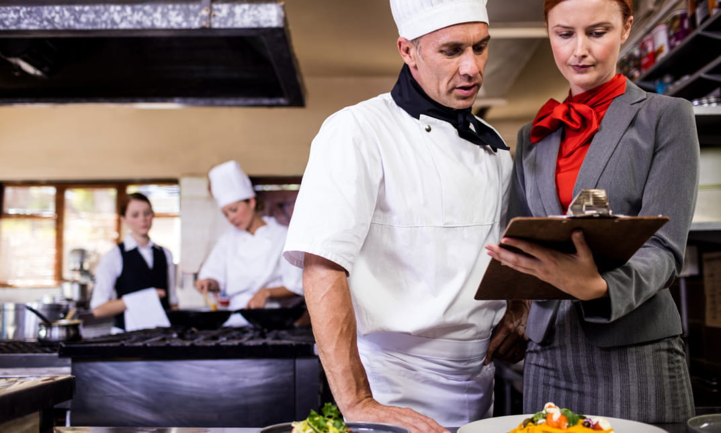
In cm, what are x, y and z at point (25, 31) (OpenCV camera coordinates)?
(-116, -64, 204)

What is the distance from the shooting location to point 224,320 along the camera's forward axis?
2.73 meters

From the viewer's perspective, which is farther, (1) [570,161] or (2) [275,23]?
(2) [275,23]

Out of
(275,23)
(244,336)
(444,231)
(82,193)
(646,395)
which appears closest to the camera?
(646,395)

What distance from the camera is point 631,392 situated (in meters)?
1.07

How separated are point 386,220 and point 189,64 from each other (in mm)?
1693

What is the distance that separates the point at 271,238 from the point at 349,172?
314 cm

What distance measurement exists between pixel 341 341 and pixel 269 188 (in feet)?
18.3

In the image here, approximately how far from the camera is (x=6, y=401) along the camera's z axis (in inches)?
31.3

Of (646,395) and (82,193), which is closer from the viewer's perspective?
(646,395)

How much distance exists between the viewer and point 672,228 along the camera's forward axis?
1016 mm

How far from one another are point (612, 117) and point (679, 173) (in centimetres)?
16

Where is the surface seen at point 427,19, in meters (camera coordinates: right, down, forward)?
(0.15, -0.42, 1.27)

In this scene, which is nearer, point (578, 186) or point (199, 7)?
point (578, 186)

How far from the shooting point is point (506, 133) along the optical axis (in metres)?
7.04

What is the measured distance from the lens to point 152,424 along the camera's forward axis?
2221mm

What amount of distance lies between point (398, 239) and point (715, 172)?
1.22m

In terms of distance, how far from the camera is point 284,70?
2.37 meters

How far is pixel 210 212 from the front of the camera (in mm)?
6316

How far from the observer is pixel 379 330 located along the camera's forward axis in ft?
3.98

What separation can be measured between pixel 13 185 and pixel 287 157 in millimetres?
3104

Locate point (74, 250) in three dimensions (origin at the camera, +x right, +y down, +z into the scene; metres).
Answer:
(-2.72, 0.32, 5.62)

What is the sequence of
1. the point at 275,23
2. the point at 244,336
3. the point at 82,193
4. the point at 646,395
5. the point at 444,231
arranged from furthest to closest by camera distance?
the point at 82,193 > the point at 244,336 > the point at 275,23 > the point at 444,231 > the point at 646,395
